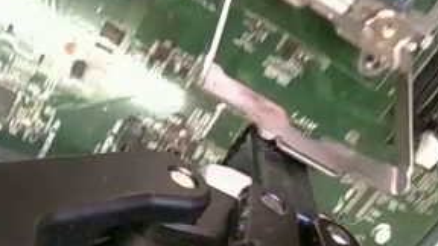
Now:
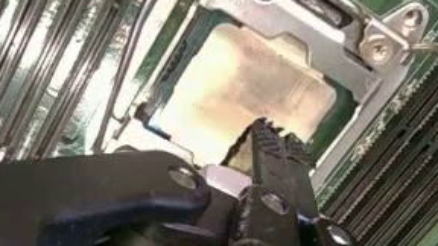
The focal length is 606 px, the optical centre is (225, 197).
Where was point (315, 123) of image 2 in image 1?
out of view
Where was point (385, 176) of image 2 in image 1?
out of view
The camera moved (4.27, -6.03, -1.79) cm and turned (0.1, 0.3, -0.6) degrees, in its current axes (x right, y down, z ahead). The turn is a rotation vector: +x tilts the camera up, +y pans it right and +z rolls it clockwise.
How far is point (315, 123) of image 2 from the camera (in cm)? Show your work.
Same point in image 1: out of view, so can't triangulate
Depth ≈ 18.4 cm
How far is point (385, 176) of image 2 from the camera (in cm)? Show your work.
Same point in image 1: out of view, so can't triangulate
Depth ≈ 20.2 cm
